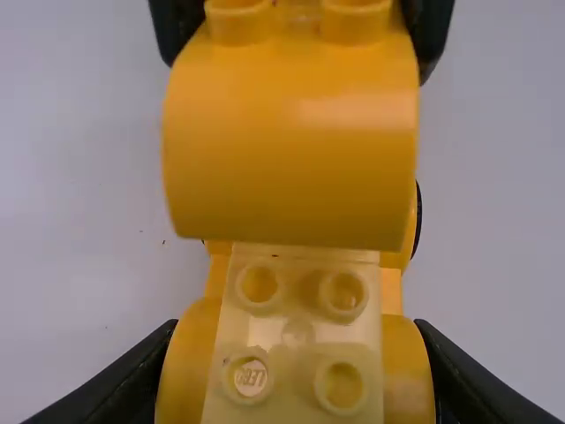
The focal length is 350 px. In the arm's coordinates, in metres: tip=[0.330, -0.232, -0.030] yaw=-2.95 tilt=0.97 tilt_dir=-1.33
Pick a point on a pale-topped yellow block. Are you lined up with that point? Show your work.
Pale-topped yellow block: pixel (295, 333)
Spot straight below the gripper: (291, 340)
Error right in the picture ≈ 0.003 m
Error up in the picture ≈ -0.004 m
Picture right, in the arm's axes = (cos(yaw), sin(yaw)) = (cos(-2.95), sin(-2.95)) = (-0.982, -0.190)
Picture up, in the arm's axes = (-sin(yaw), cos(yaw)) = (0.190, -0.982)
Move = error right × picture right + error up × picture up = 0.003 × (-0.982, -0.190) + (-0.004) × (0.190, -0.982) = (-0.004, 0.003) m
New position = tip + move = (0.330, -0.232) + (-0.004, 0.003) = (0.326, -0.229) m
Length of the move = √((-0.004)² + 0.003²) = 0.005 m
Lined up (within 0.02 m)? 0.005 < 0.02, so yes
